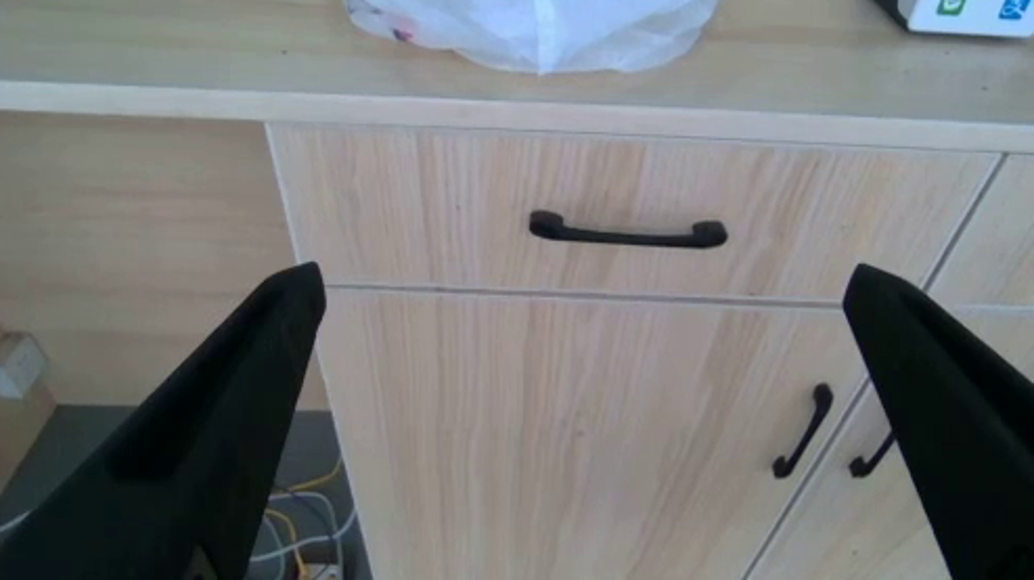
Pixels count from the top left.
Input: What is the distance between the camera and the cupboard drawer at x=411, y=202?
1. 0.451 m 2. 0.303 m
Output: 1
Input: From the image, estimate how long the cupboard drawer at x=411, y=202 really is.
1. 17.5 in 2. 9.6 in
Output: 1
